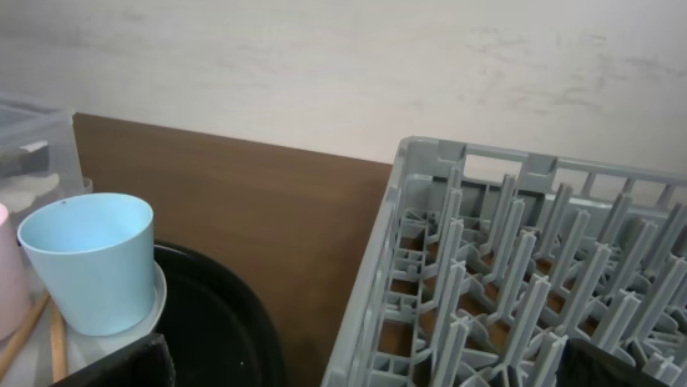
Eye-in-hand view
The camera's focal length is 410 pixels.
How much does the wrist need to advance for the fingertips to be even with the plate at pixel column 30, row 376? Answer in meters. Approximately 0.120 m.
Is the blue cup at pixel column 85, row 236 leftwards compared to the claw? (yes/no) Yes.
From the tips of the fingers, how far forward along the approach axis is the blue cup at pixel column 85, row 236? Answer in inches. It's 7.2 in.
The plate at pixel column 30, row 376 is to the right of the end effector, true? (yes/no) No.
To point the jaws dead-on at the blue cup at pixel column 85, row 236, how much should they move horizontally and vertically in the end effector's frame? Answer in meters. Go 0.202 m to the left and 0.067 m down.
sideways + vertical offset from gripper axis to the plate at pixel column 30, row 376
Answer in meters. The alignment correction needed for the plate at pixel column 30, row 376 in the end effector's frame is 0.219 m to the left and 0.138 m down.
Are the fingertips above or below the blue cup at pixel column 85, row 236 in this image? In the image, the fingertips are below the blue cup at pixel column 85, row 236.
